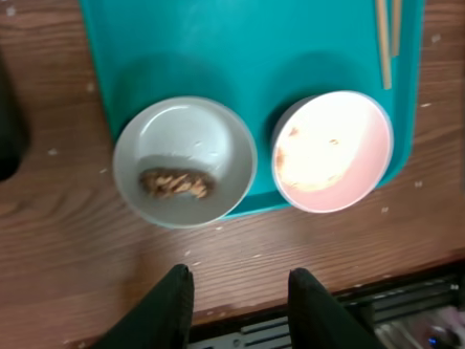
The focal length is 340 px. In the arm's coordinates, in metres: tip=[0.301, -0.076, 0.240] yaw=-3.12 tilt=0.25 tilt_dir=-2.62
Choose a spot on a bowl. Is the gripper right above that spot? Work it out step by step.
Bowl: at (185, 134)
Going straight down, the gripper lands at: (185, 114)
Error right in the image: about 0.001 m
Error up in the image: about -0.021 m
Image right, in the arm's axes = (cos(yaw), sin(yaw)) = (cos(-3.12), sin(-3.12)) = (-1.000, -0.022)
Image up, in the arm's axes = (-sin(yaw), cos(yaw)) = (0.022, -1.000)
Move = error right * image right + error up * image up = 0.001 * (-1.000, -0.022) + (-0.021) * (0.022, -1.000) = (-0.001, 0.021) m
New position = tip + move = (0.301, -0.076) + (-0.001, 0.021) = (0.300, -0.055) m
Length of the move = sqrt((-0.001)^2 + 0.021^2) = 0.021 m
Lined up (within 0.02 m)? 0.021 >= 0.02, so no
